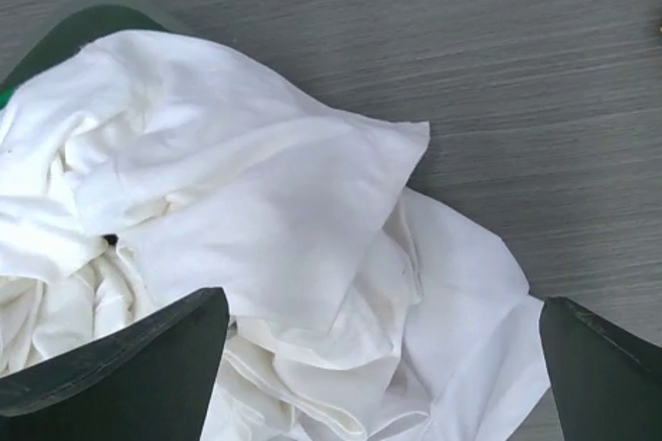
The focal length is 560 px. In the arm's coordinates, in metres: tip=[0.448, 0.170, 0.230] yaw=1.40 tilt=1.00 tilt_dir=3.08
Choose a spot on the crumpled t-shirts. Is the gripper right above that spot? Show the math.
Crumpled t-shirts: at (261, 199)
Where the gripper would land: (427, 306)
Error right in the image ≈ -0.065 m
Error up in the image ≈ 0.045 m
Image right, in the arm's axes = (cos(yaw), sin(yaw)) = (cos(1.40), sin(1.40)) = (0.170, 0.985)
Image up, in the arm's axes = (-sin(yaw), cos(yaw)) = (-0.985, 0.170)
Move = error right × image right + error up × image up = -0.065 × (0.170, 0.985) + 0.045 × (-0.985, 0.170) = (-0.055, -0.056) m
Goal = tip + move = (0.448, 0.170) + (-0.055, -0.056) = (0.393, 0.114) m
Distance to move = √((-0.055)² + (-0.056)²) = 0.078 m
Lined up (within 0.02 m)? 0.078 ≥ 0.02, so no
